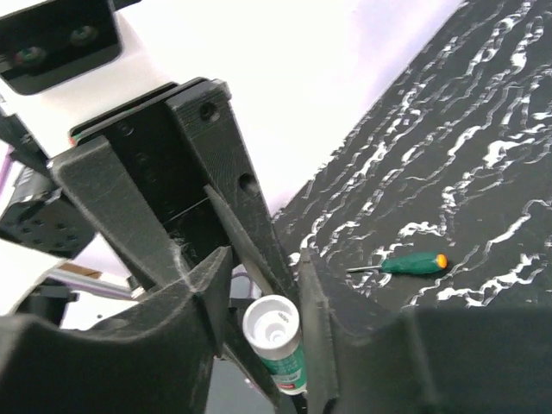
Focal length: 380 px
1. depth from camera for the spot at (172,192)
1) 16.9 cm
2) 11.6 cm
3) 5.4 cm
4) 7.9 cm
1
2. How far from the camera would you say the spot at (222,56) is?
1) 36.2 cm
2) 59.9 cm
2
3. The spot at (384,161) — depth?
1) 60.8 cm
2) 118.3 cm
1
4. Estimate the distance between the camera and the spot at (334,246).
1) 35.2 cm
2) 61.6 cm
2
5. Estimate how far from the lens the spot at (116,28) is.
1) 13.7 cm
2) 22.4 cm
1
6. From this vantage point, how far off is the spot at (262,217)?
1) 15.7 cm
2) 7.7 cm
1
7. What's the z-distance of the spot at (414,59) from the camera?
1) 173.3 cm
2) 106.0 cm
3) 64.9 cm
3
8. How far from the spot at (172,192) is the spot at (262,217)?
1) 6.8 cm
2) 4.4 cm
2
